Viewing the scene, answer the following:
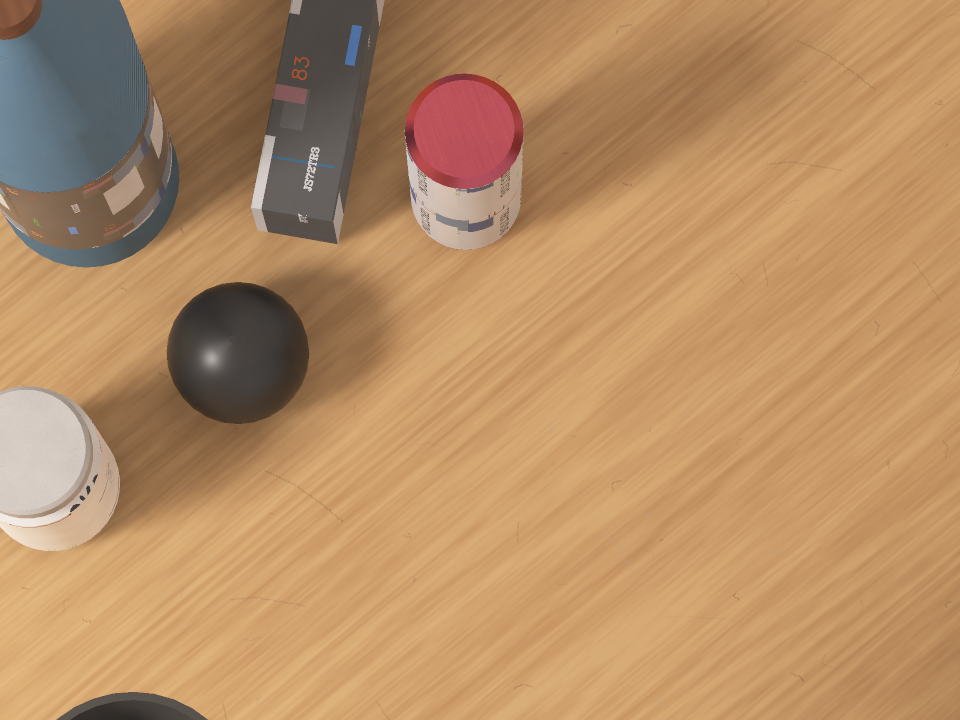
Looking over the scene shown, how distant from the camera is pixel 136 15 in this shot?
66.99 inches

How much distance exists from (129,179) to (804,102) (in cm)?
34.3

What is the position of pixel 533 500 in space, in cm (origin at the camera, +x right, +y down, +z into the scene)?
(2.5, 6.7, 165.6)

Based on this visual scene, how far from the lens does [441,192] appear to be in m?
1.567

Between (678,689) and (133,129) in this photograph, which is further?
(678,689)

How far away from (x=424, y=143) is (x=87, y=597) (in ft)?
0.922

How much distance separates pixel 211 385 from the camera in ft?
5.275

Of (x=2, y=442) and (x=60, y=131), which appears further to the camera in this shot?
(x=2, y=442)

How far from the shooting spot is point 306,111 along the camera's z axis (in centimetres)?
164.1

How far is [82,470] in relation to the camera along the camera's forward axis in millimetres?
1549

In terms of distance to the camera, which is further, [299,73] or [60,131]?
[299,73]

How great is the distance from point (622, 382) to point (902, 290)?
0.142m

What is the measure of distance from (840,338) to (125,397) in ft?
1.127

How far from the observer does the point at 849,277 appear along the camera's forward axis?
1.676 metres

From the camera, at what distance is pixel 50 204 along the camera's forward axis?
1.548 m

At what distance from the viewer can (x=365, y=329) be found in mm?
1672

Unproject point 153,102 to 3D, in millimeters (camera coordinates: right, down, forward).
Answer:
(-146, -115, 1558)
